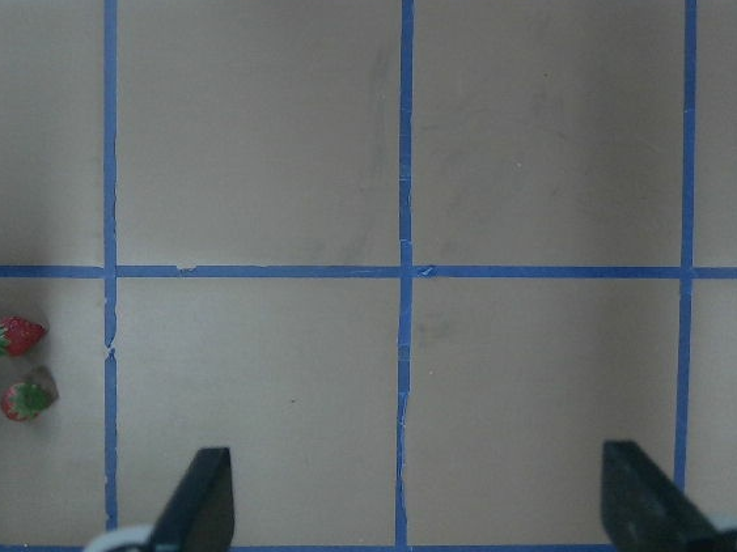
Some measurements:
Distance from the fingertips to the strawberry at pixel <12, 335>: seventeen inches.
